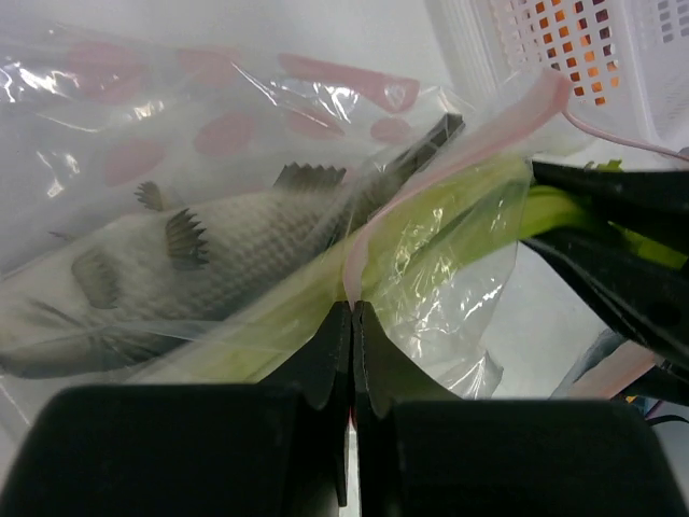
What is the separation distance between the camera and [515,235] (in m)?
0.150

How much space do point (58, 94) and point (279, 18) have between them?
11.9cm

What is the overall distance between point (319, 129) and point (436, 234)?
0.133 m

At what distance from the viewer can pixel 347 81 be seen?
25.8 cm

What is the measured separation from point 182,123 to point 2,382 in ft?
0.445

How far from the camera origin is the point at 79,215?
180 mm

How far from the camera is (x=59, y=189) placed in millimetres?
178

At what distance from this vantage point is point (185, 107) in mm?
207

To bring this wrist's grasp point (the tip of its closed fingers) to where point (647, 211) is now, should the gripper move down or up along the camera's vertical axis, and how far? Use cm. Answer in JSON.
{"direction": "up", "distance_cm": 3.4}

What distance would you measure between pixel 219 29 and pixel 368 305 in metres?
0.169

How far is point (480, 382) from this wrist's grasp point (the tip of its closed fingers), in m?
0.222

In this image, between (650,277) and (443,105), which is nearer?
(650,277)

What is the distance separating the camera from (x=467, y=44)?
1.047 ft

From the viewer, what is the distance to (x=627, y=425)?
3.2cm

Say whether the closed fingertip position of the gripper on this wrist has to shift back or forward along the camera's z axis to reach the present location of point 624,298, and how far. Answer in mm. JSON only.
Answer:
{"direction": "back", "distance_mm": 20}

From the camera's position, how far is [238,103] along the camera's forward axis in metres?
0.221

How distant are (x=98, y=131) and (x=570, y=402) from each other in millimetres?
212

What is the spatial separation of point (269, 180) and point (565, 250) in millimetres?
153

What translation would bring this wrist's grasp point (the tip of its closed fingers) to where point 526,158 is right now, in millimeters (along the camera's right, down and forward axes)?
(65, -57, 8)

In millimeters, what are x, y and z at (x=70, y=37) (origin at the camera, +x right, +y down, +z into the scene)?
(-120, -95, 178)

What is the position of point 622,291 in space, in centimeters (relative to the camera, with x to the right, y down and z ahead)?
(8.5, 1.0, 13.0)

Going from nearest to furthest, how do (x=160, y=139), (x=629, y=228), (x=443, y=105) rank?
(x=629, y=228), (x=160, y=139), (x=443, y=105)

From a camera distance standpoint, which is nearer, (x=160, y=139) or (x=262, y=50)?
(x=160, y=139)

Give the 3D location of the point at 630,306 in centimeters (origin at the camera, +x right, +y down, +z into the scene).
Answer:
(8.6, 1.4, 12.8)

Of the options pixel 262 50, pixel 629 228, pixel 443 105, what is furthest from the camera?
pixel 443 105

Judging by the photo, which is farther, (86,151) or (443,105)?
(443,105)

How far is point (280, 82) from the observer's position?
0.234 meters
